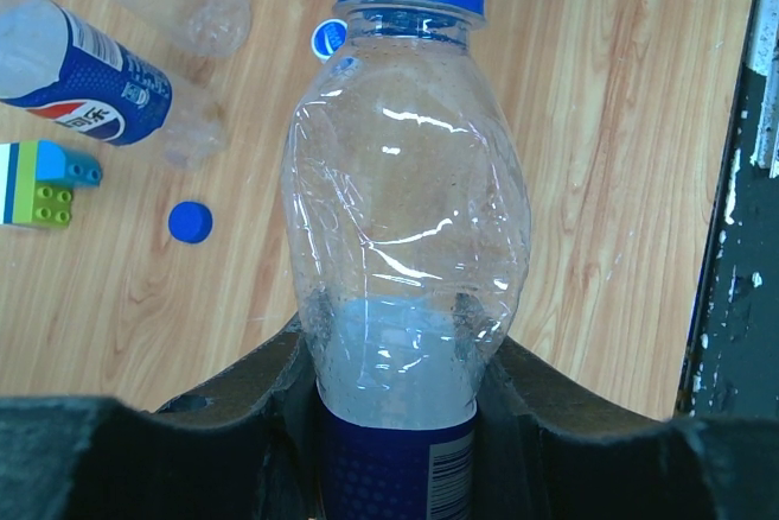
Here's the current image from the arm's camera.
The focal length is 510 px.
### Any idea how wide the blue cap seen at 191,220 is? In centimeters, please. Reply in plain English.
The blue cap seen at 191,220 is approximately 3 centimeters in width.

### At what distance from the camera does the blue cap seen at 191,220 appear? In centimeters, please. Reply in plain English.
The camera sees the blue cap seen at 191,220 at a depth of 37 centimeters.

